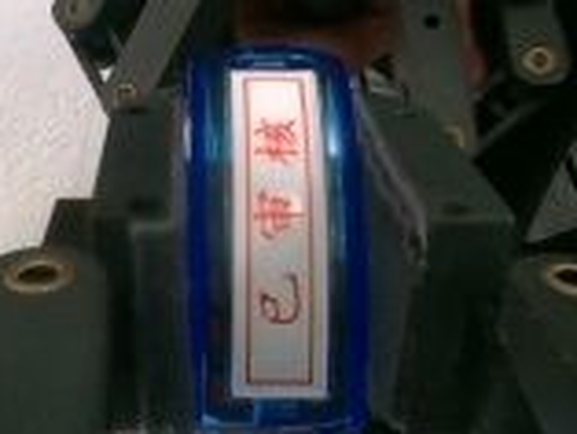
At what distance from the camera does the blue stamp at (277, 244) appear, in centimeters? 8.9 cm
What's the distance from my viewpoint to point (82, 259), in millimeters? 80 mm
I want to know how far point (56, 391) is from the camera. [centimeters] 6.2 cm
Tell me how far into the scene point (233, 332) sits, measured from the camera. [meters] 0.089 m
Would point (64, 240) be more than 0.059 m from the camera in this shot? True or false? true
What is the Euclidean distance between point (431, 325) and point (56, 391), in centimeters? 4.3 cm
